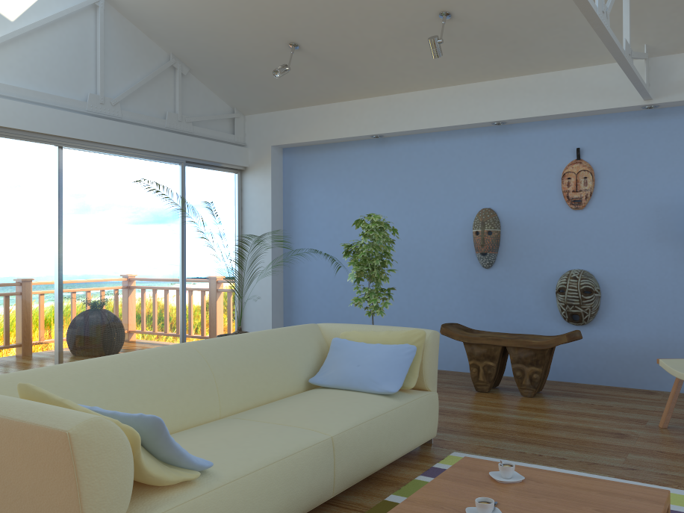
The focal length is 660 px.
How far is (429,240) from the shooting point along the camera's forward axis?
6159 mm

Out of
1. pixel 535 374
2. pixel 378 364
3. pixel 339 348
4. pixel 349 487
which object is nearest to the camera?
pixel 349 487

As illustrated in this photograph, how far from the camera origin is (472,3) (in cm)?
478

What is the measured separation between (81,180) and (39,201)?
418 millimetres

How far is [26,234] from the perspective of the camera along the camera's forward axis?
16.3 feet

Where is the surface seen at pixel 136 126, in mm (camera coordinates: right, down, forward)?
(-1787, -1130, 5757)

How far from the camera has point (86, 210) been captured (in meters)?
5.42

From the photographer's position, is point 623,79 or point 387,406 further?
point 623,79

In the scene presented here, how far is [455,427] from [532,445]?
1.76ft

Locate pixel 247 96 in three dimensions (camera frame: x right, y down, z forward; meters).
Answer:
(-0.95, -1.61, 6.67)

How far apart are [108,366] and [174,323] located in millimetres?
3555

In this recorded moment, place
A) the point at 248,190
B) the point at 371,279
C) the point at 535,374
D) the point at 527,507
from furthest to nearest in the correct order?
the point at 248,190
the point at 371,279
the point at 535,374
the point at 527,507

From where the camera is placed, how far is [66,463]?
1.78m

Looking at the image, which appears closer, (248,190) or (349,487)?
(349,487)

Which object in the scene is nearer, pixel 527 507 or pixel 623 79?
pixel 527 507

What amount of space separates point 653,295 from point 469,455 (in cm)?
252

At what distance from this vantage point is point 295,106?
21.9 feet

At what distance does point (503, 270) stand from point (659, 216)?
4.33ft

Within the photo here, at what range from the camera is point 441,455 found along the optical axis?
11.7ft

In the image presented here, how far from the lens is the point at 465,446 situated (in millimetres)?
3709

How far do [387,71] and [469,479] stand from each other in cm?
406

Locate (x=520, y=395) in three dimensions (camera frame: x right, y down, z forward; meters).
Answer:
(1.35, 1.05, 5.02)

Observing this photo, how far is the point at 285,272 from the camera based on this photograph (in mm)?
7038
